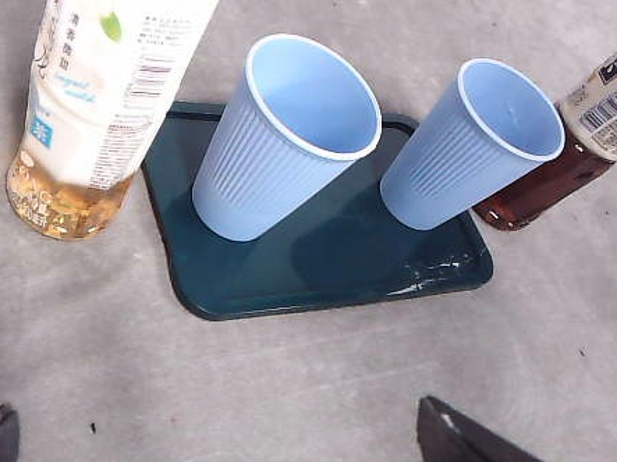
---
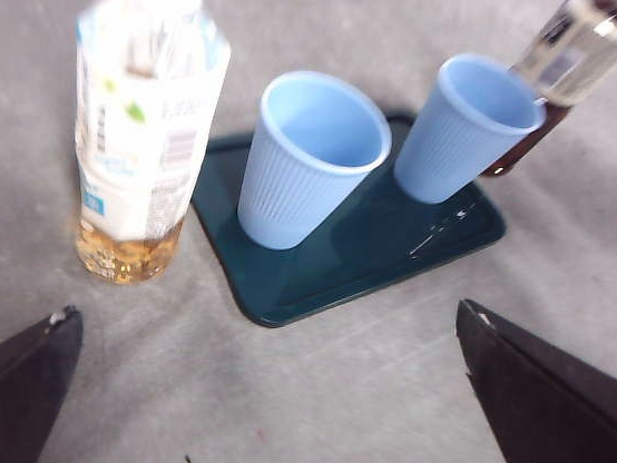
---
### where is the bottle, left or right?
left

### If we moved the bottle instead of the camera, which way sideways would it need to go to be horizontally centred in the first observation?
left

